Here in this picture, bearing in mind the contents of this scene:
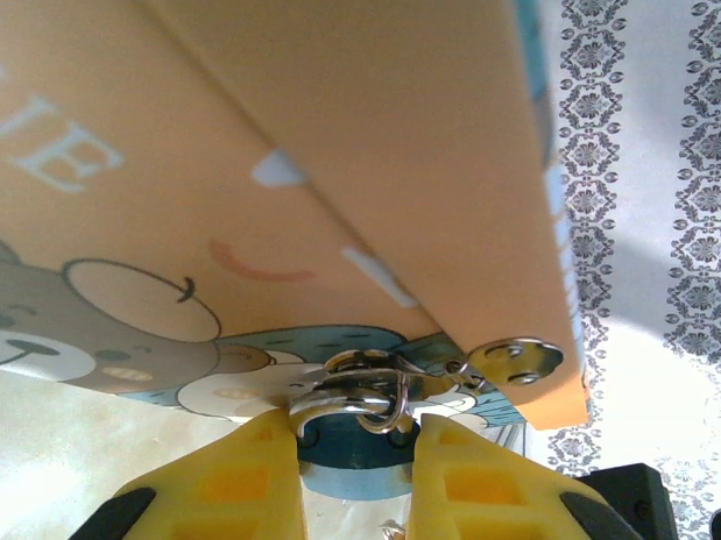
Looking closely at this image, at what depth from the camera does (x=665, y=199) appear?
1.829ft

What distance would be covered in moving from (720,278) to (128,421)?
646 millimetres

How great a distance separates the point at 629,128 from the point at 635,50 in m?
0.089

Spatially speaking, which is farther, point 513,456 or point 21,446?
point 21,446

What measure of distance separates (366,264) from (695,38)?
650 millimetres

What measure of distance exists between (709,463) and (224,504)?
0.733 meters

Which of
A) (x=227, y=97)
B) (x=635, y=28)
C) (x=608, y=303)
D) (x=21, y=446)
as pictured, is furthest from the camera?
(x=608, y=303)

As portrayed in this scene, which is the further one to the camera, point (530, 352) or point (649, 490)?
point (649, 490)

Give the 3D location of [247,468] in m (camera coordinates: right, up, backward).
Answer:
(-0.018, -0.031, -0.071)

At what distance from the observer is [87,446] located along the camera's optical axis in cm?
11.7

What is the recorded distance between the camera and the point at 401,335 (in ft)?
0.217

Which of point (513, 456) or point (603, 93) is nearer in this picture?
point (513, 456)

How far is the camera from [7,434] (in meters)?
0.101

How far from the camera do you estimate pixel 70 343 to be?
6.8cm

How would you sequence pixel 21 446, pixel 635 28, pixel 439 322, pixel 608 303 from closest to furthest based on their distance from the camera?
pixel 439 322 → pixel 21 446 → pixel 635 28 → pixel 608 303

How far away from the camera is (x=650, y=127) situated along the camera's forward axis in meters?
0.551

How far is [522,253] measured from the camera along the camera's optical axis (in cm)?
4.7

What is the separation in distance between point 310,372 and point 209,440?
3.66 inches

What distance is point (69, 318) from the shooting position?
0.060 metres

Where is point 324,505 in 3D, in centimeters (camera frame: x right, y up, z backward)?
(-1.7, -11.4, -21.9)

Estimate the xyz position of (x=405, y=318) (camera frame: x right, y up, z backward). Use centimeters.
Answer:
(0.6, -0.6, -6.1)

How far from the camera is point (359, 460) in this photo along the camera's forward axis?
82mm
